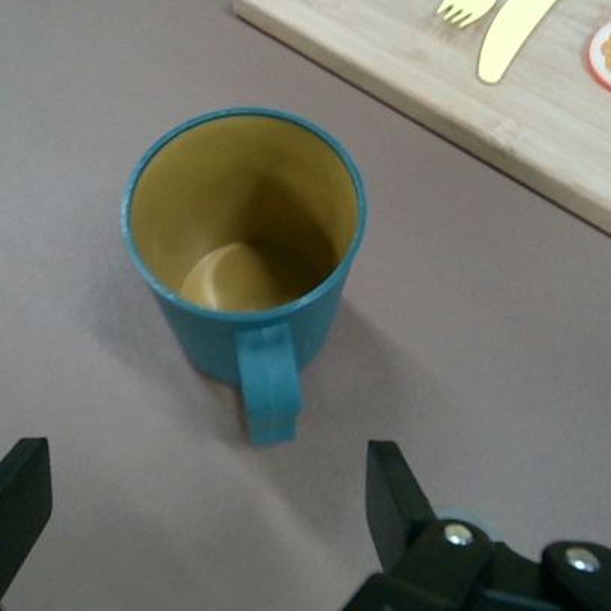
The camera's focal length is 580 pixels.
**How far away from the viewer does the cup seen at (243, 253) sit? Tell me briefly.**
It's about 0.292 meters away.

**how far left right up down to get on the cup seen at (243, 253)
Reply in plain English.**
0.010 meters to the right and 0.053 meters up in the tool frame.

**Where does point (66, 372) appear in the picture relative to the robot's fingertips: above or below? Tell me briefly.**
In the picture, point (66, 372) is above the robot's fingertips.

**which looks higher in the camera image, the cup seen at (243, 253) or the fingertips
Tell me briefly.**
In the camera image, the cup seen at (243, 253) appears higher than the fingertips.

